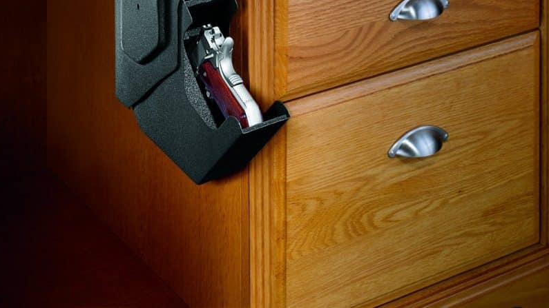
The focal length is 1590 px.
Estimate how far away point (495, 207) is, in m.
2.221
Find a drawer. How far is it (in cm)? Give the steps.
Pixel: (413, 198)
Endpoints: (288, 274), (538, 79)
Size in pixels = sqrt((538 - 288)^2 + (274 - 79)^2) = 317 px
Real size: about 42.5 cm
Depth = focal length * real size / size in pixels = 1590 * 42.5 / 317 = 213.2 cm
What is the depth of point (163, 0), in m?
1.944
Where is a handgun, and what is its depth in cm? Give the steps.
Pixel: (225, 78)
Endpoints: (202, 27), (247, 127)
Size in pixels = sqrt((247 - 202)^2 + (127 - 27)^2) = 110 px
Real size: about 13.4 cm
Depth = focal length * real size / size in pixels = 1590 * 13.4 / 110 = 193.7 cm
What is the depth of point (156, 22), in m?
1.966
